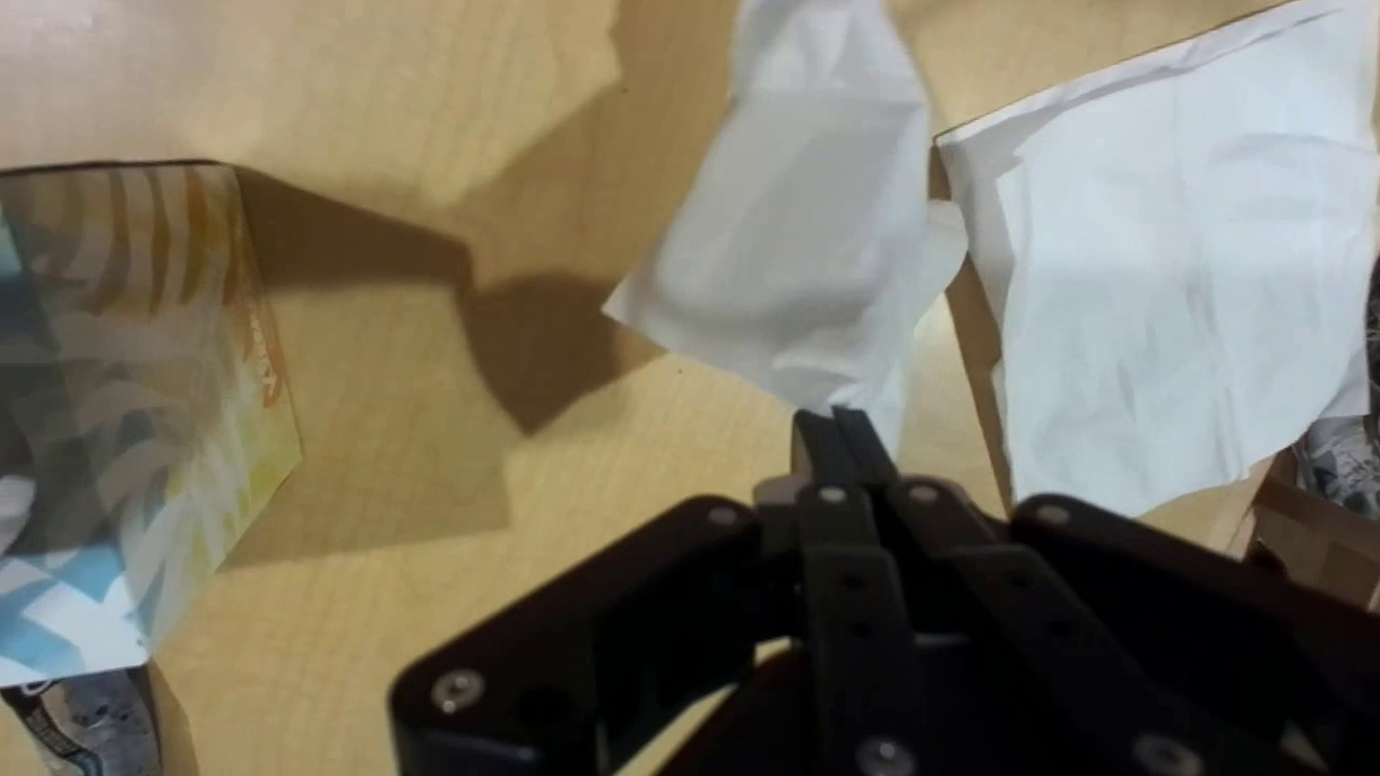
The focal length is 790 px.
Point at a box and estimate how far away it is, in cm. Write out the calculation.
Pixel: (141, 359)
Endpoints: (150, 165), (150, 654)
Apparent span = 654 − 165 = 489 px
Actual span ≈ 13.0 cm
Depth = focal length × actual span ÷ apparent span = 790 × 13.0 ÷ 489 = 21.0 cm
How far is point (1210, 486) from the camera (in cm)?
38.6
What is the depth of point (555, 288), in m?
0.306
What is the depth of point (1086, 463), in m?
0.366
